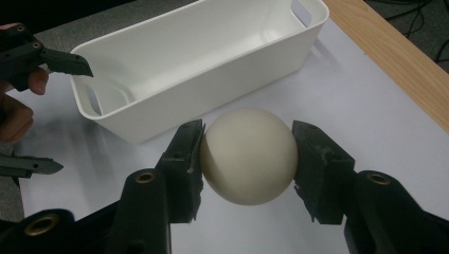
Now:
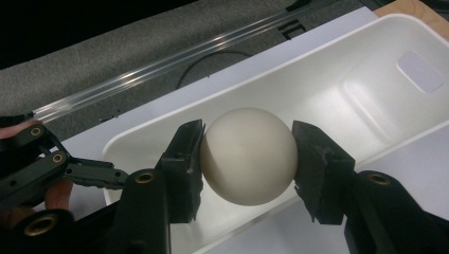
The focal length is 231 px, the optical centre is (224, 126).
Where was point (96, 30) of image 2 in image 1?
[77, 14]
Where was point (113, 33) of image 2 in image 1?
[95, 19]
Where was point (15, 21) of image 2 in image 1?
out of view
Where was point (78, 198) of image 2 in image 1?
[54, 116]
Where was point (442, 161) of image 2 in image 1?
[327, 85]
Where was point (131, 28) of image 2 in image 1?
[113, 14]
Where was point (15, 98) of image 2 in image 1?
out of view
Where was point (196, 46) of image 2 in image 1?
hidden
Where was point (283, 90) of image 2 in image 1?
[208, 28]
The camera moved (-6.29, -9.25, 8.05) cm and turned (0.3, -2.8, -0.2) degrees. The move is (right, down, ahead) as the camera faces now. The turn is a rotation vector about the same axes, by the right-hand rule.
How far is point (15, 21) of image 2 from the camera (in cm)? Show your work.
Match in image 1: out of view, so can't triangulate
Depth by eye ≈ 93.7 cm
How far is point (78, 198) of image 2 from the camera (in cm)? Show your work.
Match in image 1: (54, 116)
Lens distortion: small
Corrected for the turn = (54, 116) rotated by (-0.3, 2.8, 0.2) degrees = (71, 117)
Disparity in y = 117 - 198 = -81 px
Pixels from centre = 117 - 126 = -9 px
Depth = (focal length * move down - pixels from centre * move ahead) / disparity = (231 * (-9.25) - (-9) * 8.05) / (-81) = (-2136.75 - (-72.45)) / (-81) = -2064.3 / (-81) = 25.5 cm
